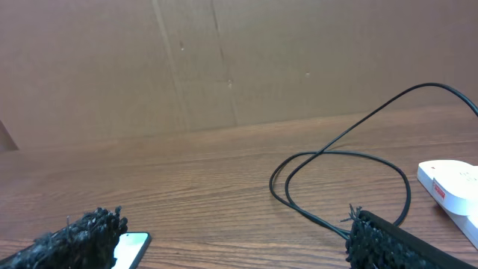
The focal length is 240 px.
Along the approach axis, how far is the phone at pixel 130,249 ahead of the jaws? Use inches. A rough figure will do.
6 inches
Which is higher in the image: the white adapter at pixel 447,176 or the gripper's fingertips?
the white adapter at pixel 447,176
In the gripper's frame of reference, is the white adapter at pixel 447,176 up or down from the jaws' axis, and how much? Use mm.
down: 84 millimetres
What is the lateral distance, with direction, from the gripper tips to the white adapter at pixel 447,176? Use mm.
right: 234 millimetres
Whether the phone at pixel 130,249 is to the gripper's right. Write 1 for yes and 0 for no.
0
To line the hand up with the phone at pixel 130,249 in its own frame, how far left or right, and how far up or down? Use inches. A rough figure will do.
left: 6 inches, down: 8 inches
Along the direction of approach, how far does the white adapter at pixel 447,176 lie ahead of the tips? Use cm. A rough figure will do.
15 centimetres
